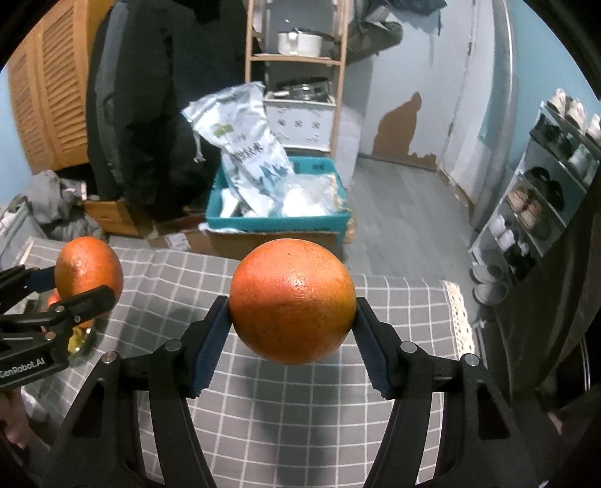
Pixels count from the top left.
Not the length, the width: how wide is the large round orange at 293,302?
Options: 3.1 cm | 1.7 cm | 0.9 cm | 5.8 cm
5.8 cm
